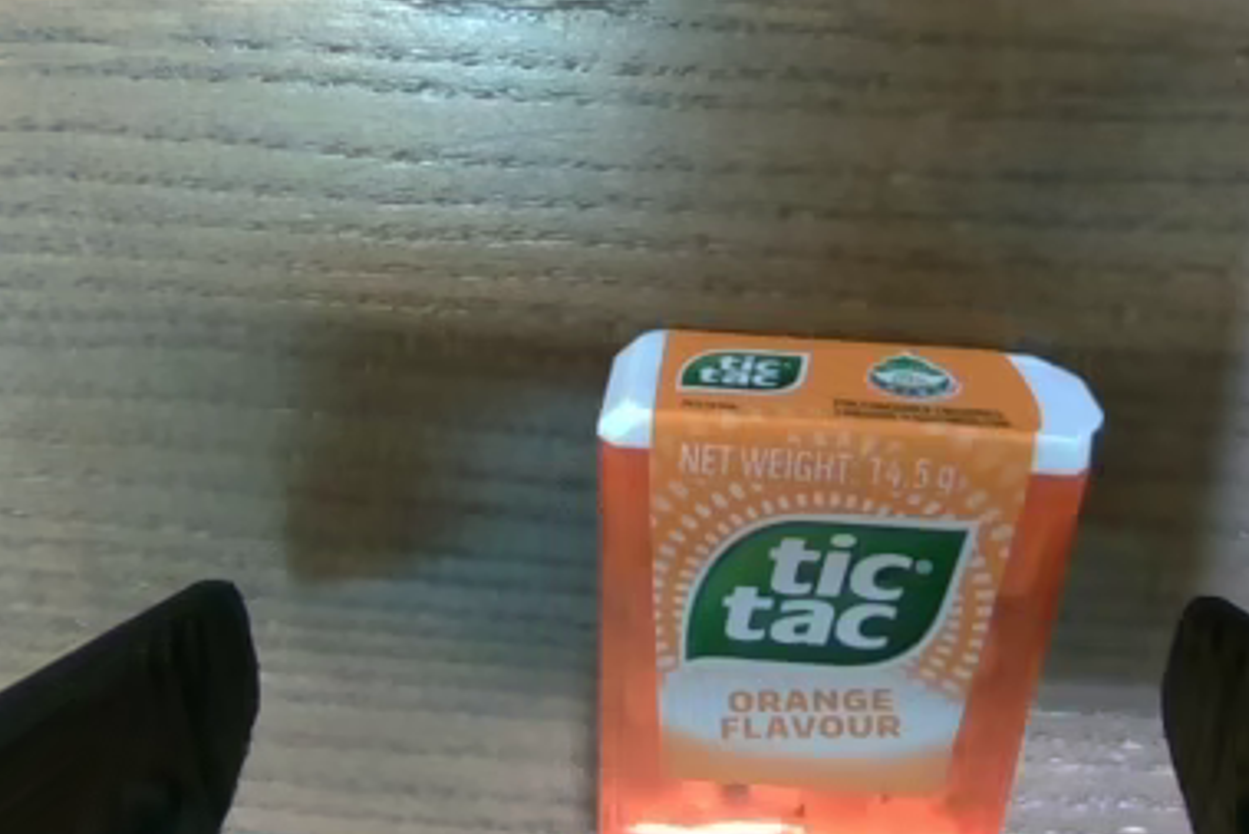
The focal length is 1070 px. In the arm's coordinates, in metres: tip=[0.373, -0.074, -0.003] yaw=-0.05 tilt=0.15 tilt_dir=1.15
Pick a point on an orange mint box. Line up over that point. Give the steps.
Orange mint box: at (845, 595)
Going straight down, the gripper lands at: (688, 661)
Offset right in the picture ≈ 0.013 m
Offset up in the picture ≈ 0.011 m
Picture right, in the arm's axes = (cos(yaw), sin(yaw)) = (cos(-0.05), sin(-0.05)) = (0.999, -0.050)
Picture up, in the arm's axes = (-sin(yaw), cos(yaw)) = (0.050, 0.999)
Move = offset right × picture right + offset up × picture up = 0.013 × (0.999, -0.050) + 0.011 × (0.050, 0.999) = (0.014, 0.010) m
Target = tip + move = (0.373, -0.074) + (0.014, 0.010) = (0.387, -0.064) m
Distance to move = √(0.014² + 0.010²) = 0.017 m
Lined up before moving (within 0.02 m)? 0.017 < 0.02, so yes
